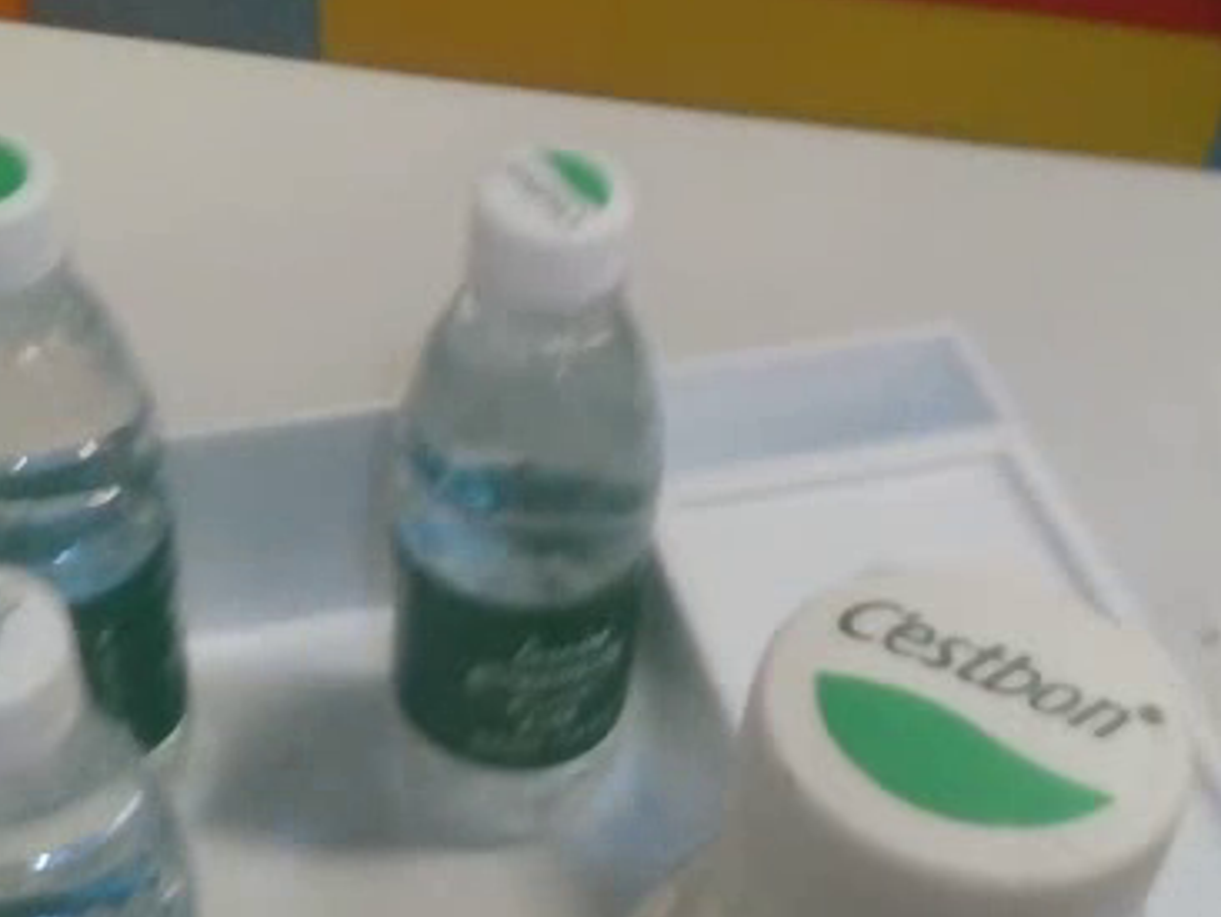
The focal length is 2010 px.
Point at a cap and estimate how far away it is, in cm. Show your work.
Position in the image: (555, 205)
Endpoints: (471, 222), (627, 237)
Size in pixels = √((627 - 471)² + (237 - 222)²) = 157 px
True size ≈ 3.0 cm
Depth = focal length · true size / size in pixels = 2010 · 3.0 / 157 = 38.4 cm
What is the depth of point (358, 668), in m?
0.55
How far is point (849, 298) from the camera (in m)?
0.67
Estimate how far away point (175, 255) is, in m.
0.67
